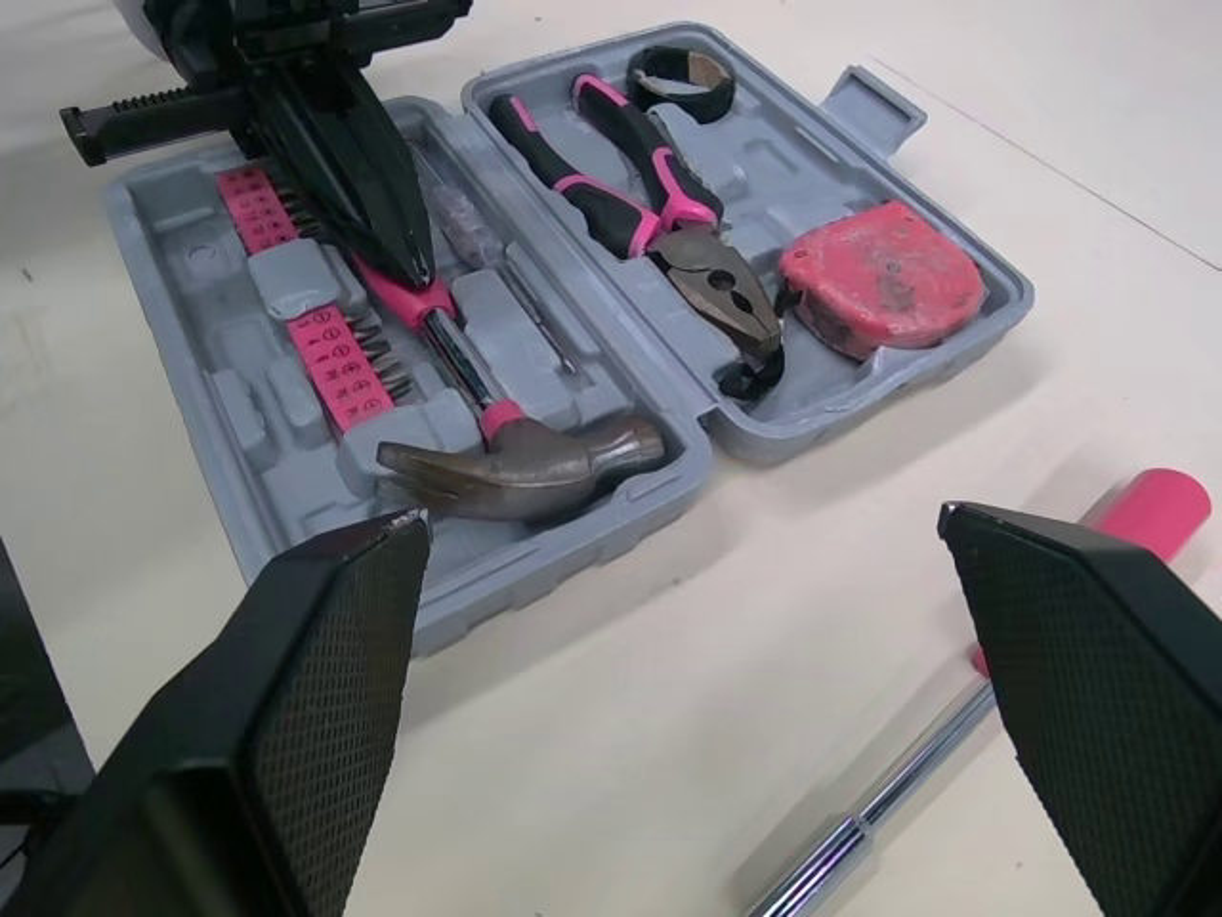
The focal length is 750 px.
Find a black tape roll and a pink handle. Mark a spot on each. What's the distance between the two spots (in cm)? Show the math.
Black tape roll: at (663, 62), depth ≈ 32.1 cm
Pink handle: at (1159, 511), depth ≈ 19.8 cm
Offset across the image ≈ 22.4 cm
Depth offset = 32.1 - 19.8 = 12.3 cm
Straight-line distance = √(offset across the image² + depth offset²) = √(22.4² + 12.3²) = 25.6 cm
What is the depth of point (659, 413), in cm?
21.4
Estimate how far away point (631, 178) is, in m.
0.281
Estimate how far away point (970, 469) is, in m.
0.221
